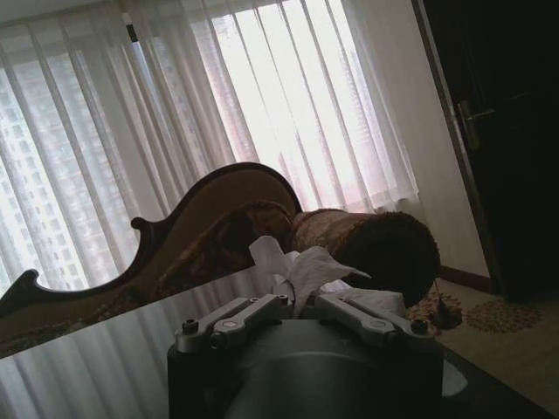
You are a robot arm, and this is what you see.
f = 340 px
From the lens, the point at (217, 43) is about 7.6 feet away.
From where the picture was taken, the sofa at (218, 226) is about 4.9 feet away.
Going straight from the sofa at (218, 226) to the point at (221, 209) covers 0.6 feet.
From the lens, the point at (431, 144) is about 5.9 feet away.
